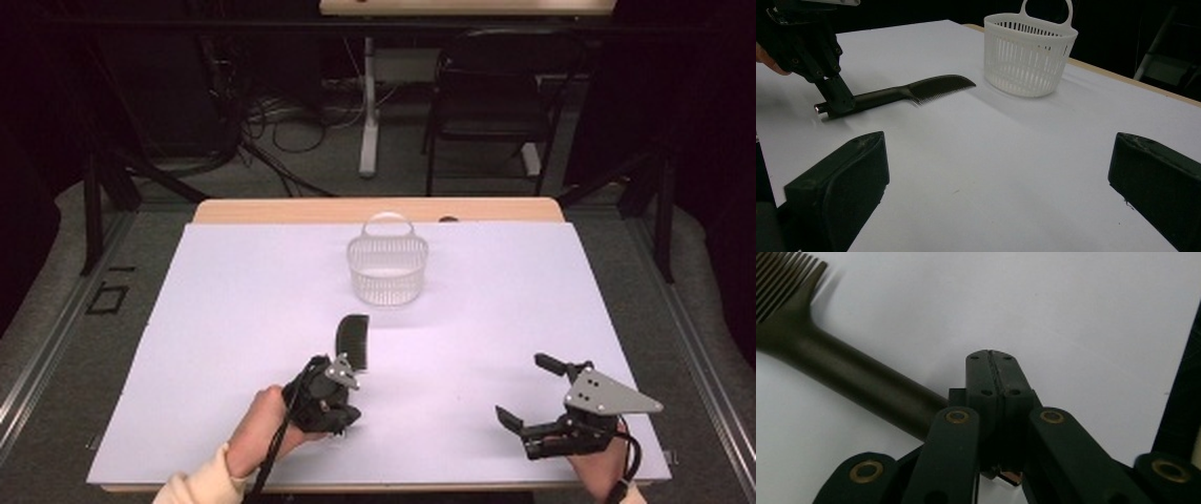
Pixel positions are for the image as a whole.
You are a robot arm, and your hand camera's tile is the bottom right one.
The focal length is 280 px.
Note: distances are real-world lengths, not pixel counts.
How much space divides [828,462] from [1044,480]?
0.086 meters

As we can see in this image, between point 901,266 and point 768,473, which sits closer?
point 768,473

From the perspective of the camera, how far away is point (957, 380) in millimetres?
122

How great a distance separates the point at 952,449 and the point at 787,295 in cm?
10.5

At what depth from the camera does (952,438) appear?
6.4 cm

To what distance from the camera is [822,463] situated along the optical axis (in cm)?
11.0

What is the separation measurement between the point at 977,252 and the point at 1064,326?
2.16 inches

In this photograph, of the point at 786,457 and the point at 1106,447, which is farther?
the point at 1106,447

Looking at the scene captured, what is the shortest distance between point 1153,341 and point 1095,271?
45mm

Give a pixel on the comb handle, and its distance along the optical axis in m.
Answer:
(857, 380), 0.098 m

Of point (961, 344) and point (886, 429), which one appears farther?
point (961, 344)

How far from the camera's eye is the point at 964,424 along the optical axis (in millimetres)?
69

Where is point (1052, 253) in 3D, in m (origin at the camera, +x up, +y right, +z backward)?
(0.062, 0.037, -0.140)

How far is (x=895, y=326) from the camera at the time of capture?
12.3cm

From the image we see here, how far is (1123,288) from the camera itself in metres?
0.143

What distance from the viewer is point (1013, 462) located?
8.4 centimetres

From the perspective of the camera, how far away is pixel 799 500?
0.106m

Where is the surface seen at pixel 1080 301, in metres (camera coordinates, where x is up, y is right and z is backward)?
(0.038, 0.050, -0.138)
